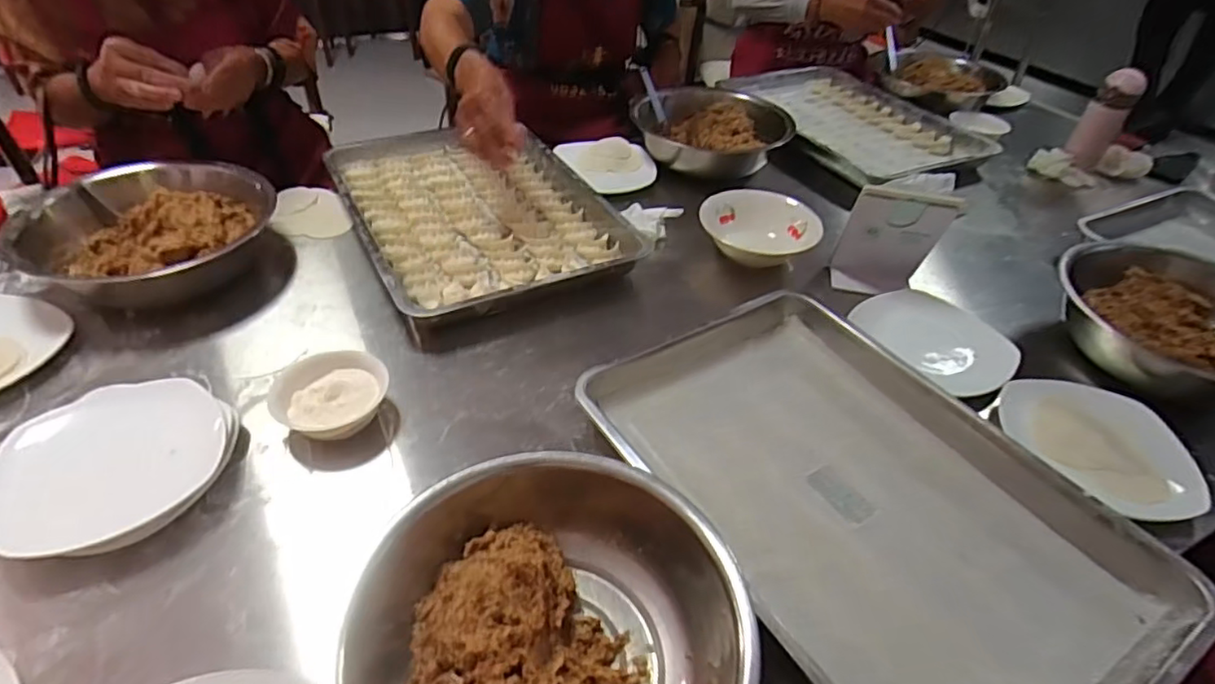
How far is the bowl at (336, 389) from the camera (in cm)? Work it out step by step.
Opposite edges: (268, 393), (387, 393)
Physical size: about 12.1 cm
Size in the image = 387 - 268 = 119 px
Focal length: about 630 px
Distance = focal length * physical size / size in the image = 630 * 12.1 / 119 = 64.1 cm
